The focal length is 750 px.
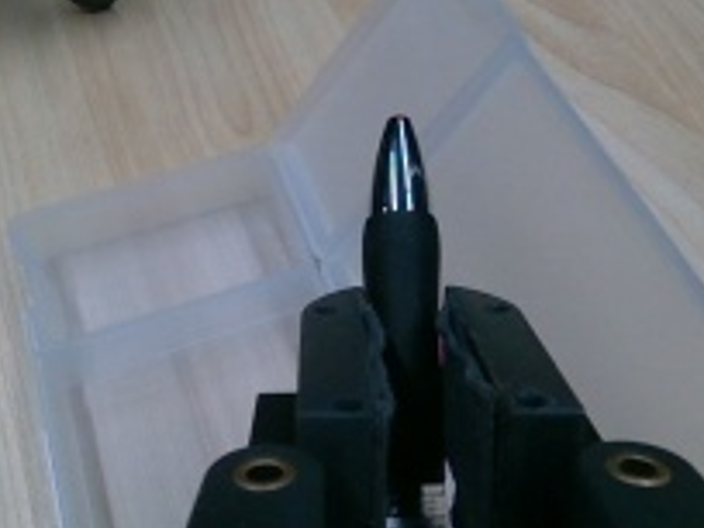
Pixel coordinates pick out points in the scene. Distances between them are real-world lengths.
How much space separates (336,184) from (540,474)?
161 millimetres

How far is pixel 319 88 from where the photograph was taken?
0.817 ft

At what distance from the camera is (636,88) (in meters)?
0.247

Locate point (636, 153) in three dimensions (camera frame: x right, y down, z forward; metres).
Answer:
(0.087, -0.034, 0.232)

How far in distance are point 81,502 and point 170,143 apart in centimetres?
11.3

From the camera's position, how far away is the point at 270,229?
216 millimetres

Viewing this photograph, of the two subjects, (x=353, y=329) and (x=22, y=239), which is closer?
(x=353, y=329)

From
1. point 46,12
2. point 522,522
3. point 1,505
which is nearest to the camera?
point 522,522

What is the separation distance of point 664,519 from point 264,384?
13.7cm

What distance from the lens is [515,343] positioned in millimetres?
87

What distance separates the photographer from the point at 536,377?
79 millimetres

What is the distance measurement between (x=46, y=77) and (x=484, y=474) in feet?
0.742

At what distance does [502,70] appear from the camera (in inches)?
9.90

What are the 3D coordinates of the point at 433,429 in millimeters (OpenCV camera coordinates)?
(10, 21, 92)

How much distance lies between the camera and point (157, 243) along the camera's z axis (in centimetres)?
21.4

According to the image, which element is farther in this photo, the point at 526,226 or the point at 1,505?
the point at 526,226

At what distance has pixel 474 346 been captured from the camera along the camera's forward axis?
0.087 meters

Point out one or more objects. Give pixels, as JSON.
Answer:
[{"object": "clear case", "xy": [181, 312]}]
